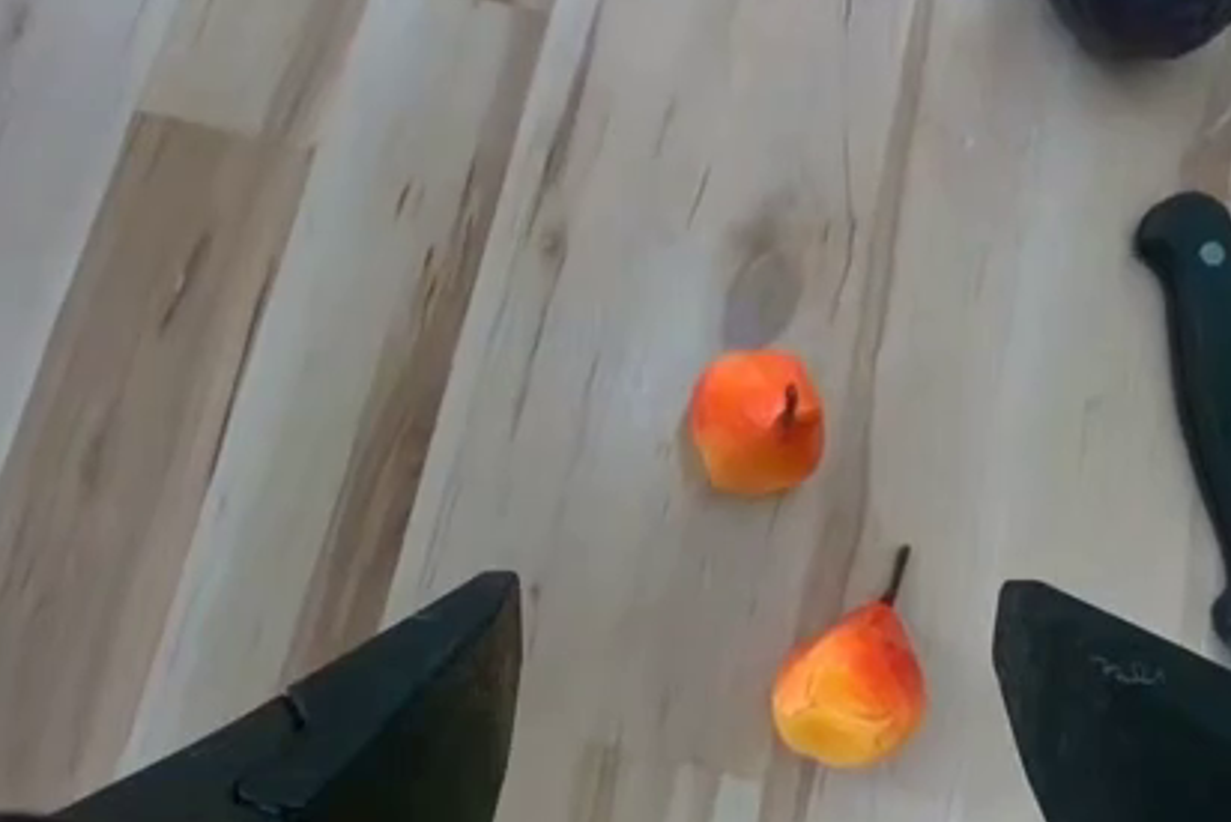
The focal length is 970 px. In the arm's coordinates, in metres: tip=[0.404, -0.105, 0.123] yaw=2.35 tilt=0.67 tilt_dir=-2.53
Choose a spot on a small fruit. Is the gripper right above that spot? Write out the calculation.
Small fruit: pixel (754, 399)
Where the gripper would land: (658, 700)
Gap right in the image ≈ 0.016 m
Gap up in the image ≈ 0.057 m
Image right, in the arm's axes = (cos(yaw), sin(yaw)) = (cos(2.35), sin(2.35)) = (-0.703, 0.711)
Image up, in the arm's axes = (-sin(yaw), cos(yaw)) = (-0.711, -0.703)
Move = gap right * image right + gap up * image up = 0.016 * (-0.703, 0.711) + 0.057 * (-0.711, -0.703) = (-0.052, -0.029) m
New position = tip + move = (0.404, -0.105) + (-0.052, -0.029) = (0.352, -0.134) m
Length of the move = sqrt((-0.052)^2 + (-0.029)^2) = 0.060 m
Lined up (within 0.02 m)? 0.060 >= 0.02, so no
